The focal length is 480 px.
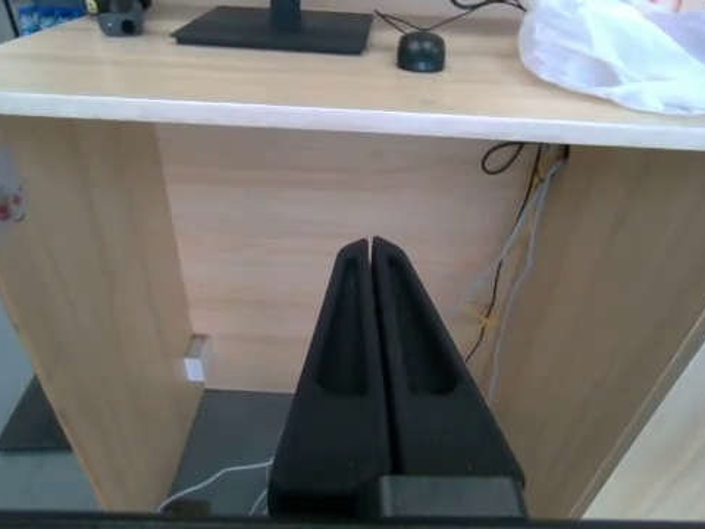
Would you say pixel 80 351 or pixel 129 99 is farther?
pixel 80 351

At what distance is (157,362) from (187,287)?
0.696 ft

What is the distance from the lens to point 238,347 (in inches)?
49.82

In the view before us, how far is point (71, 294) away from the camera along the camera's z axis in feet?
2.142

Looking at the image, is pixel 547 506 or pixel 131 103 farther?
pixel 547 506

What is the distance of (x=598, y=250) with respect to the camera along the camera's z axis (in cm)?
78.1

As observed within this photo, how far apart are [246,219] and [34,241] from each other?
48.9 centimetres

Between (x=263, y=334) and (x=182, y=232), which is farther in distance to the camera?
(x=263, y=334)

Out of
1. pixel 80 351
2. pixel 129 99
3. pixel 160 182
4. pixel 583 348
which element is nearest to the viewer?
pixel 129 99

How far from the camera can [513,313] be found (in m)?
1.106

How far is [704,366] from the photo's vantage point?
604mm

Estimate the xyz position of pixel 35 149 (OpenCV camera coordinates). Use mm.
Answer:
(-383, -139, 560)

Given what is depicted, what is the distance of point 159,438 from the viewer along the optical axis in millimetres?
1024

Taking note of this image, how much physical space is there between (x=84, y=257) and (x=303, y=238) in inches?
18.55

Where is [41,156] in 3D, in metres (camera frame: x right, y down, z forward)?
(-0.384, -0.133, 0.573)

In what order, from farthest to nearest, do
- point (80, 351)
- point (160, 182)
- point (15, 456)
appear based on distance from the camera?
point (15, 456) → point (160, 182) → point (80, 351)

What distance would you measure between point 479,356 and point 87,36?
42.18 inches

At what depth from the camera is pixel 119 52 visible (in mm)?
499

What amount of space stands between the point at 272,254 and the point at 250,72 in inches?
25.54

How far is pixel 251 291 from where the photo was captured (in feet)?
3.756

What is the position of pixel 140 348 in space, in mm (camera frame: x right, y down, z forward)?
(-410, 163, 902)

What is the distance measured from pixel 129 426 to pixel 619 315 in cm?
85.7

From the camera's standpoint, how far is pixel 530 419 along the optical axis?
100.0 centimetres
